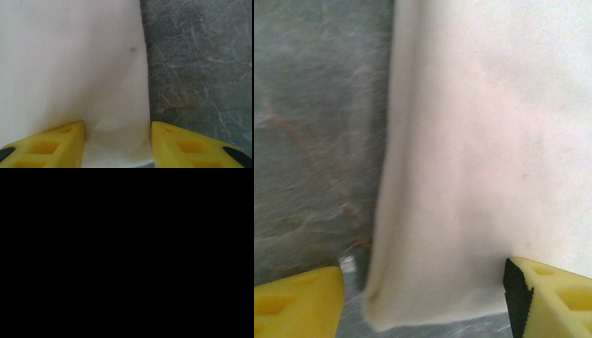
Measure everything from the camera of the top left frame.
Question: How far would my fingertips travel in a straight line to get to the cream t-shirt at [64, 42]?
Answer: Roughly 5.7 cm.

